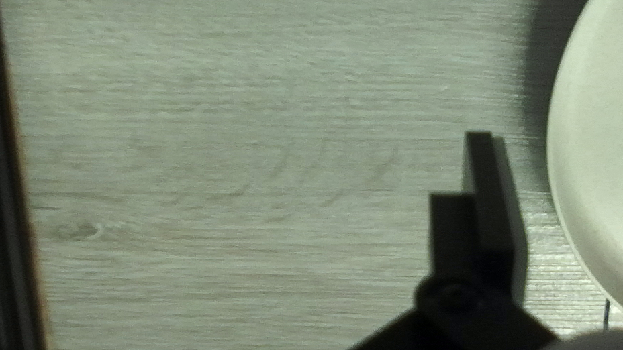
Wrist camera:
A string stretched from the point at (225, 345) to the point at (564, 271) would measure 18.2 cm.
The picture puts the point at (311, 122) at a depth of 35.0 cm.
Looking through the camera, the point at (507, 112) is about 34.1 cm away.
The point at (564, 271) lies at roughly 36.5 cm from the camera.
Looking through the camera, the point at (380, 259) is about 37.0 cm away.
